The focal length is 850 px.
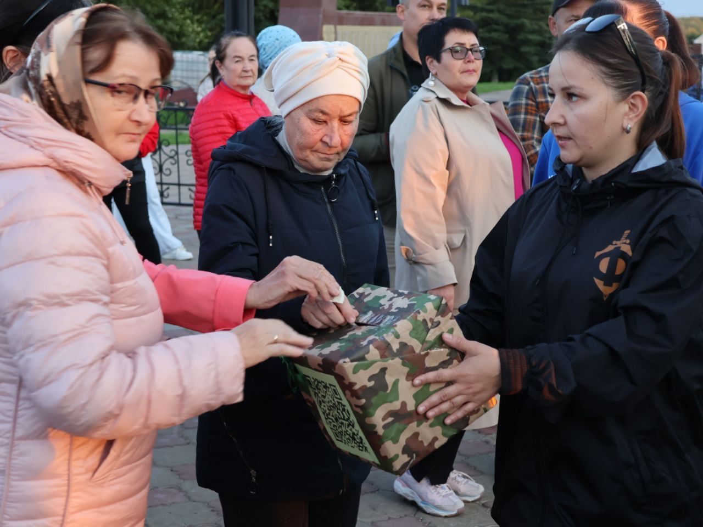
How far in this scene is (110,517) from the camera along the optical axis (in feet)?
6.67

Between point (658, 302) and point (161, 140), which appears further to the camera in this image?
point (161, 140)

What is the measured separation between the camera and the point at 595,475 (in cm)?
222

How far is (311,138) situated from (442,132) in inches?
68.7

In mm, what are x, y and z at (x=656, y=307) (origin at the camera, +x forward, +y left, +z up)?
(2121, -758, -108)

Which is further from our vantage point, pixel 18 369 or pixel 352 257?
pixel 352 257

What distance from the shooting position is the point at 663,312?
2.12 meters

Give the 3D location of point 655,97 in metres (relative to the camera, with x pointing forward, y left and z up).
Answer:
(2.38, -0.85, 0.46)

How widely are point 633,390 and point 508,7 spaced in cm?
3415

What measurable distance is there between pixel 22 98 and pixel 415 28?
3913 mm

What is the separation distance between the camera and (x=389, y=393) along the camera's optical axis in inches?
83.7

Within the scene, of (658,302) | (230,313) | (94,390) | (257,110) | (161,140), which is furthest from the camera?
(161,140)

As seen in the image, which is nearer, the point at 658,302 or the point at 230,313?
the point at 658,302

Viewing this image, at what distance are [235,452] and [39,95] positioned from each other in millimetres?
1349

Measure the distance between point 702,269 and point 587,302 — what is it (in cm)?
30

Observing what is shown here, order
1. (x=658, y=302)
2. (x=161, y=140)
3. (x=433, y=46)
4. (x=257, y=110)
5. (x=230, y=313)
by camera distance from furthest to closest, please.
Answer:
(x=161, y=140) > (x=257, y=110) > (x=433, y=46) > (x=230, y=313) > (x=658, y=302)

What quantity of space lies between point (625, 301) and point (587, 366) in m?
0.19

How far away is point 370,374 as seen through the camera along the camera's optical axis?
208 cm

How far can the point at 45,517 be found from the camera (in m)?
1.94

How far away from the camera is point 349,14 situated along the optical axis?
711 inches

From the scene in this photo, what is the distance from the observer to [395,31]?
63.2ft

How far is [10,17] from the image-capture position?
8.83ft

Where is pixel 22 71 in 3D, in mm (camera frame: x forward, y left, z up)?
(2010, 774, 452)
